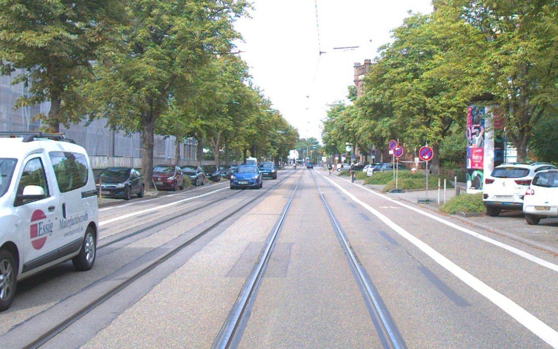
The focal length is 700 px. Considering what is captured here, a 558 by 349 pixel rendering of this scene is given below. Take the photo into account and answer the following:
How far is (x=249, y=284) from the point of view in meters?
9.02

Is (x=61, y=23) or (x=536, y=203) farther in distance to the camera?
(x=61, y=23)

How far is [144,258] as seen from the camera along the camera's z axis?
11.4 meters

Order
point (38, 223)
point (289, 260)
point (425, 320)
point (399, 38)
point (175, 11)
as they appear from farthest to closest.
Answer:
point (399, 38) → point (175, 11) → point (289, 260) → point (38, 223) → point (425, 320)

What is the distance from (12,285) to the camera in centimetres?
770

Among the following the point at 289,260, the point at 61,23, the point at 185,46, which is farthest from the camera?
the point at 185,46

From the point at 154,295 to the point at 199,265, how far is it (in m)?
2.31

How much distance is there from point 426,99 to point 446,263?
30.6m

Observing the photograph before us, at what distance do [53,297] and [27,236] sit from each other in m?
0.75

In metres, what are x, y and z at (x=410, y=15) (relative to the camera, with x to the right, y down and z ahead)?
(8.66, -9.98, 45.62)

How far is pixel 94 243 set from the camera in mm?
10165

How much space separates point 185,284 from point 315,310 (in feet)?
7.14

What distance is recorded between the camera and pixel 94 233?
10.2 m

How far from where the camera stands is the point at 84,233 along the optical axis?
975 centimetres

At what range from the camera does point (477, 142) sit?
95.0ft

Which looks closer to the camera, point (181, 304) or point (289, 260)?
point (181, 304)

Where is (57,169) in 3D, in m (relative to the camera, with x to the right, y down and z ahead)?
(-2.90, -0.07, 9.37)

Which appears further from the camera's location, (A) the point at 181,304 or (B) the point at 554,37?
(B) the point at 554,37

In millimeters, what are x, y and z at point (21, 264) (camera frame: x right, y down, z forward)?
(-2763, 918, 7722)

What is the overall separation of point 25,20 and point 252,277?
1590 cm

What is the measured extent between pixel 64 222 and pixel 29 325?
229cm

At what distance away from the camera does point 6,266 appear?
7.45 metres

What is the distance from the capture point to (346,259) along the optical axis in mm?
11311
